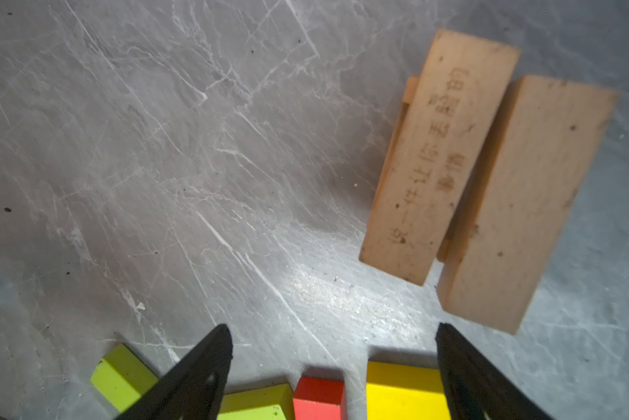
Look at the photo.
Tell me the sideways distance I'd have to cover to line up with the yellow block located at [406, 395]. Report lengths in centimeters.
Right by 4.0 centimeters
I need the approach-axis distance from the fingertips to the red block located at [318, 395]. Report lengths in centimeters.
1.7 centimeters
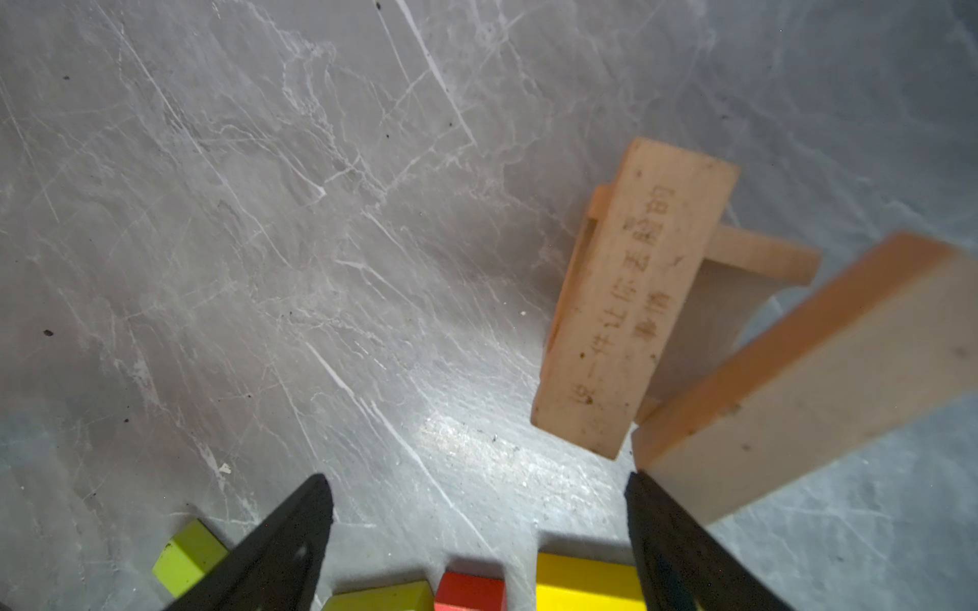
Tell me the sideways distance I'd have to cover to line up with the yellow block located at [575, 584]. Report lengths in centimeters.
Right by 4.0 centimeters
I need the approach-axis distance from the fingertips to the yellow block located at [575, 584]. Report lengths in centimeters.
1.1 centimeters
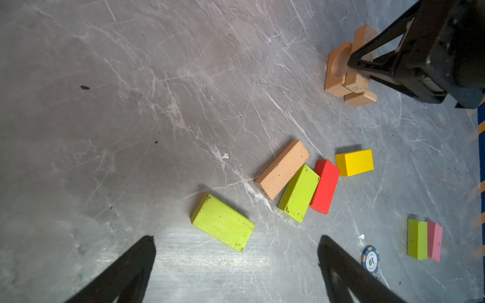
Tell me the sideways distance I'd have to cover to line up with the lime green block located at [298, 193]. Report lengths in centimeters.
Right by 7.7 centimeters
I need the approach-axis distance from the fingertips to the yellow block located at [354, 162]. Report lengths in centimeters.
14.6 centimeters
